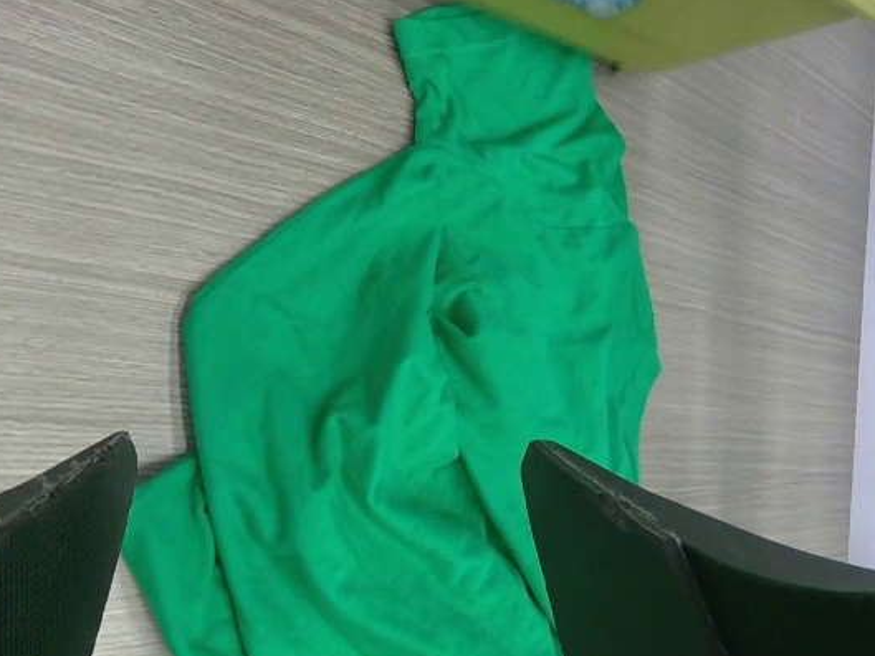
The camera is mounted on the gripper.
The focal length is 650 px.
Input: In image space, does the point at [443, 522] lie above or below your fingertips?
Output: below
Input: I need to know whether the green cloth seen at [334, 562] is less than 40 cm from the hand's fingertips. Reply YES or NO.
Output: YES
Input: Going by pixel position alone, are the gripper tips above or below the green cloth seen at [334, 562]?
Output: above
